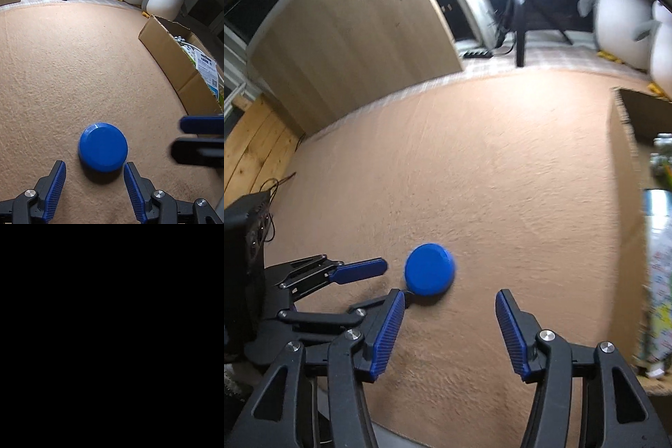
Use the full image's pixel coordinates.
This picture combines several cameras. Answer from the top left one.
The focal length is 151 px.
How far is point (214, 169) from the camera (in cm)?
19.9
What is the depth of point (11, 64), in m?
0.164
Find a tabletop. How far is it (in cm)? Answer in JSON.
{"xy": [20, 85], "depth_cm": 15.7}
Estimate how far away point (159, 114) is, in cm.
20.1
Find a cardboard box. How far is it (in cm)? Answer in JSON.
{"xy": [172, 55], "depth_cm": 21.5}
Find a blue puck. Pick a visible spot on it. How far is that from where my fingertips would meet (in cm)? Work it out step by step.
Where the fingertips would meet: pixel (94, 164), depth ≈ 13.1 cm
Blue puck: pixel (103, 147), depth ≈ 14.1 cm
Ahead = object depth - fingertip depth = 14.1 - 13.1 = 1.0 cm
Right of the fingertips ≈ 0.8 cm
Down from the fingertips ≈ -1.4 cm
Distance = sqrt(ahead^2 + right^2 + down^2) = sqrt(1.0^2 + 0.8^2 + (-1.4)^2) = 1.9 cm
